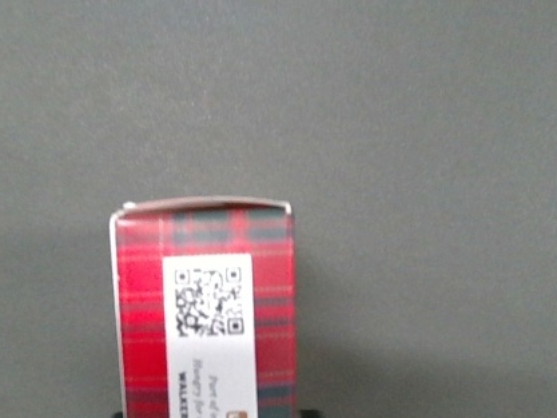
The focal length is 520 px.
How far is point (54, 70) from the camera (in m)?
0.207
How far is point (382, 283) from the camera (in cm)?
21.3
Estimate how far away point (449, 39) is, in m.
0.207
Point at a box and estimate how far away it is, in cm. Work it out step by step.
Pixel: (203, 266)
Edges: (123, 389), (294, 385)
Size in the image = sqrt((294 - 123)^2 + (389 - 385)^2) = 171 px
Physical size: about 3.8 cm
Depth = focal length * physical size / size in the image = 520 * 3.8 / 171 = 11.6 cm
